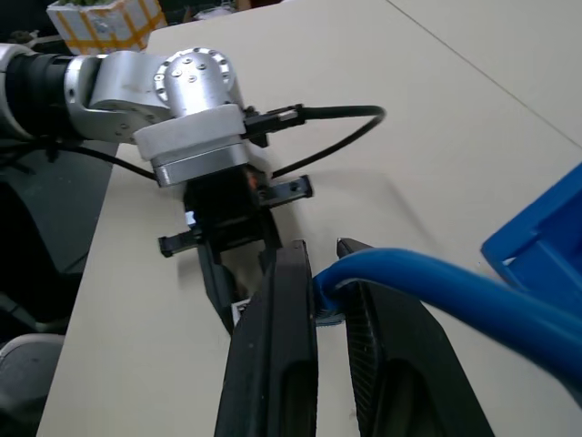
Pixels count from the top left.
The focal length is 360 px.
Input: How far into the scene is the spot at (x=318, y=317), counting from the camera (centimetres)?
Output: about 8.5 centimetres
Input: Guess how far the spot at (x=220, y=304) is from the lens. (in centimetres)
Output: about 20.5 centimetres
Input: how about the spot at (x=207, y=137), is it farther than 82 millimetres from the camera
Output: yes
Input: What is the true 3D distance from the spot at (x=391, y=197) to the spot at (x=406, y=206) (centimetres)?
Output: about 1.4 centimetres
